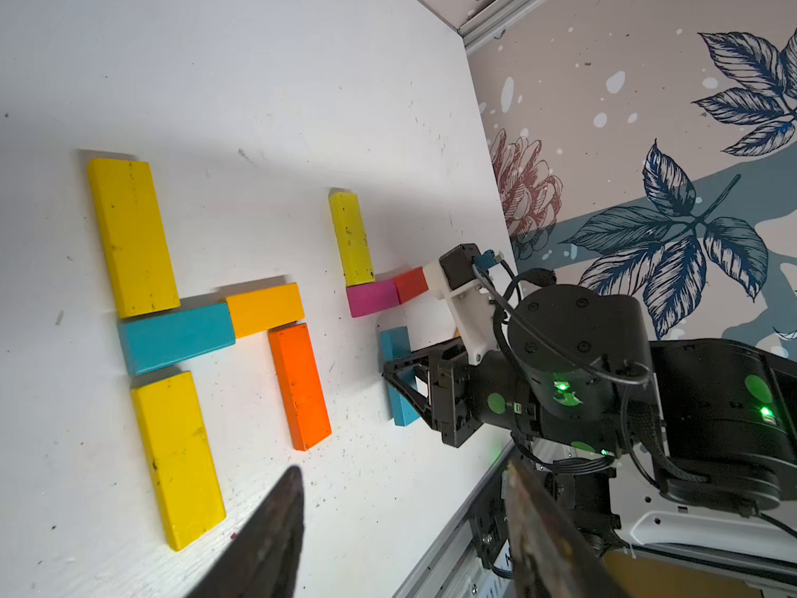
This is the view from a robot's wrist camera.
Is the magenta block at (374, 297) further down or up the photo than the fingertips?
The magenta block at (374, 297) is further up in the photo.
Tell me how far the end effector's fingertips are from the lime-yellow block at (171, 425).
I estimate 18.2 centimeters.
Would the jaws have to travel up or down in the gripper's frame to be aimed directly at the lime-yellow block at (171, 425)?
You'd move down.
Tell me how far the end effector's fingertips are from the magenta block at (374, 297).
I estimate 27.2 centimeters.
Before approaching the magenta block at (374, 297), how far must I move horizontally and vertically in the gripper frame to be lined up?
You'd move 2.8 centimeters to the left and 9.3 centimeters down.
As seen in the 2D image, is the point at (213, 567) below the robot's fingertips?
Yes.
